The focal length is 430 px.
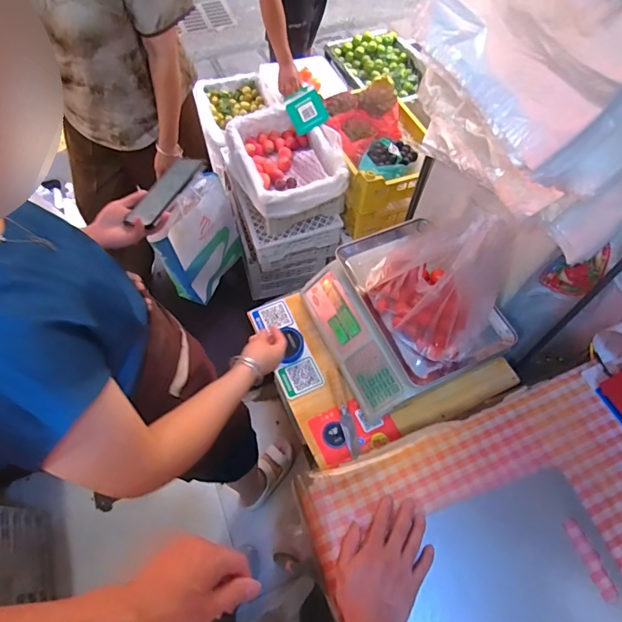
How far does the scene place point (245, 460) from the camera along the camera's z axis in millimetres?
1121

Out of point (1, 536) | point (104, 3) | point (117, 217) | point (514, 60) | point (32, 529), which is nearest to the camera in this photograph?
point (514, 60)

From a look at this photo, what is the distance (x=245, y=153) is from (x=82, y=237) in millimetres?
785

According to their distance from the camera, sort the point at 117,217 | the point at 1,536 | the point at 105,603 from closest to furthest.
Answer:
the point at 105,603 < the point at 117,217 < the point at 1,536

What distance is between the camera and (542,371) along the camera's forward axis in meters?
0.934

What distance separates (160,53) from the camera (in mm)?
913

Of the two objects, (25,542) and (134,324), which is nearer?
(134,324)

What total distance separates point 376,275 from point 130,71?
0.702 meters

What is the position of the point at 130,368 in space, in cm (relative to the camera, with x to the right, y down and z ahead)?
(-23.9, 7.6, 56.3)

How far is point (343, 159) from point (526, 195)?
27.85 inches

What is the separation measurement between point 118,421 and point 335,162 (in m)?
1.023

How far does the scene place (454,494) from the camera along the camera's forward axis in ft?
2.143

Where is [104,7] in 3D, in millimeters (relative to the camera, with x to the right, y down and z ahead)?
(-398, -586, 793)

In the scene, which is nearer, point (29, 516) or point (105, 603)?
point (105, 603)

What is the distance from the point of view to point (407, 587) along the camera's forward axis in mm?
574

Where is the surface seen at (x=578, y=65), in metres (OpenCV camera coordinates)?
(0.279, -0.257, 0.450)

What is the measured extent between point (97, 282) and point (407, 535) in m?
0.526

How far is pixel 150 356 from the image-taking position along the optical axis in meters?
0.626

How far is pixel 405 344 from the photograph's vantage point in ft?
2.700

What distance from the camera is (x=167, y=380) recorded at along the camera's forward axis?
0.685 m

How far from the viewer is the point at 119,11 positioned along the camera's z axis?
819 mm

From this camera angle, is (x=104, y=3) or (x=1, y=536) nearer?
(x=104, y=3)

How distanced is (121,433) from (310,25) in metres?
1.999
